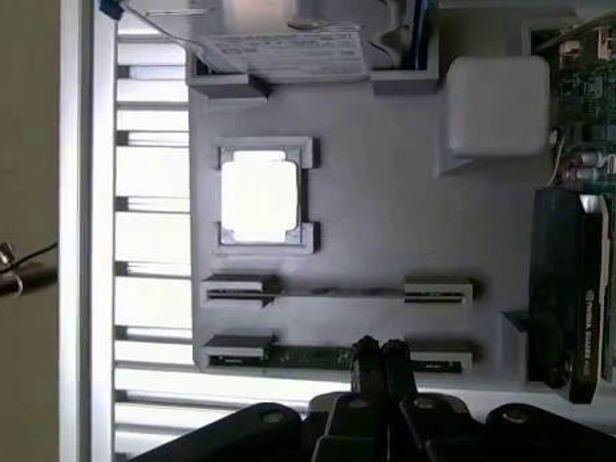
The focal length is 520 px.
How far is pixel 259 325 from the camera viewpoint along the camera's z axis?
0.992ft

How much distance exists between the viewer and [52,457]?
1.288m

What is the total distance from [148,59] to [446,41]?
0.574 ft

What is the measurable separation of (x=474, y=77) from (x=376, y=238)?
151 mm

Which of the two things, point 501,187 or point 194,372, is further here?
point 194,372

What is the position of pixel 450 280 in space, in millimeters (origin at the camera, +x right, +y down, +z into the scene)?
(75, 26, 272)

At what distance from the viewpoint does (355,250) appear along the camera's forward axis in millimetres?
290

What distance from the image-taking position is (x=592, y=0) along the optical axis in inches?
10.68

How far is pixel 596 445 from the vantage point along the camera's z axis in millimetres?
90

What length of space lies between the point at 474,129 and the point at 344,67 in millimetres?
113

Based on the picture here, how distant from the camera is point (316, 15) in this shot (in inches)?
6.83

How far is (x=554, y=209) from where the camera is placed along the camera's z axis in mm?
226

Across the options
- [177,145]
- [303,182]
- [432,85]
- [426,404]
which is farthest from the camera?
[177,145]

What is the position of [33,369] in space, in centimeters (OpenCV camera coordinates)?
(-64.7, 32.8, 127.7)

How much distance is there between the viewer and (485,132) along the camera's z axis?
0.480ft

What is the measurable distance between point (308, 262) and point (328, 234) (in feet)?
0.063

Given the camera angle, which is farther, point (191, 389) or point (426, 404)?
point (191, 389)

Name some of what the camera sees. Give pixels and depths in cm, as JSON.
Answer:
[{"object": "grey holder", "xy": [368, 226], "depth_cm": 28.8}, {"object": "ram", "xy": [313, 357], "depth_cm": 28.6}, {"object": "square silver processor", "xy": [266, 195], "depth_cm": 28.3}]
